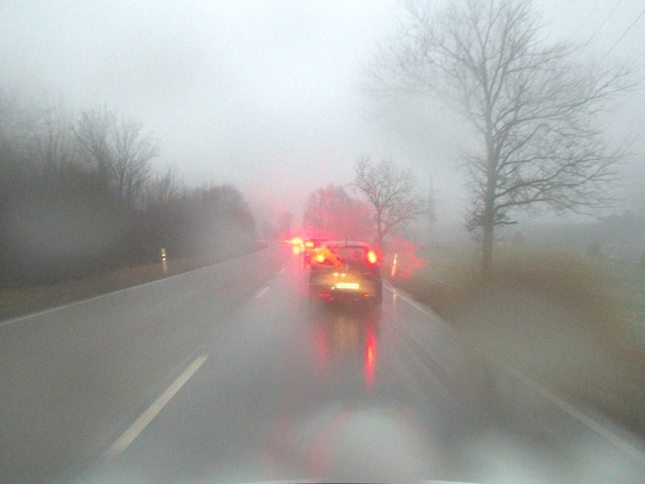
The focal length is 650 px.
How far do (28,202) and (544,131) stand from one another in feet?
60.0

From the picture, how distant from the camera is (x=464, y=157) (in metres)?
27.4

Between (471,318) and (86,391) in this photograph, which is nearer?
(86,391)

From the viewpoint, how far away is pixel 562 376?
7476mm

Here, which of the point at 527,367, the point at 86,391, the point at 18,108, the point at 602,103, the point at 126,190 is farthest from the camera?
the point at 126,190

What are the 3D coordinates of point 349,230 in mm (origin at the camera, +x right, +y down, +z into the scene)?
(579, -233, 13748)

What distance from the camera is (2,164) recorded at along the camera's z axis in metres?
23.3

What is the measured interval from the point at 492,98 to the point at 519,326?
16897 millimetres

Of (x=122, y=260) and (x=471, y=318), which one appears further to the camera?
(x=122, y=260)

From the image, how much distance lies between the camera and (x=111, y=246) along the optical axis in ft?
101

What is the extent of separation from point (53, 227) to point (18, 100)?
4746mm

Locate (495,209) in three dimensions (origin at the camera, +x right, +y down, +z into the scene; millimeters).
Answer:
(7128, -1295, 26680)

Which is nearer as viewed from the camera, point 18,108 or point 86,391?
point 86,391

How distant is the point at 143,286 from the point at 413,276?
11.3 metres

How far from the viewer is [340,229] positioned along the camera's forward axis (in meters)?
13.9

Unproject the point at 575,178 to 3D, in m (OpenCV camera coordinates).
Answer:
(9.73, -2.35, 24.83)

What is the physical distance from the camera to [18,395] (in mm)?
6338

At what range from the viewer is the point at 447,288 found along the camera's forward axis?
16.5 m

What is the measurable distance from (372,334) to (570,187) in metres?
14.2

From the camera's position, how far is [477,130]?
2721 cm

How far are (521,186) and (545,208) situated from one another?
2.31 m

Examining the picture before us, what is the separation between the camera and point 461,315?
1272cm

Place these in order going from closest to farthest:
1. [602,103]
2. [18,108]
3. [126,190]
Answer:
[18,108], [602,103], [126,190]
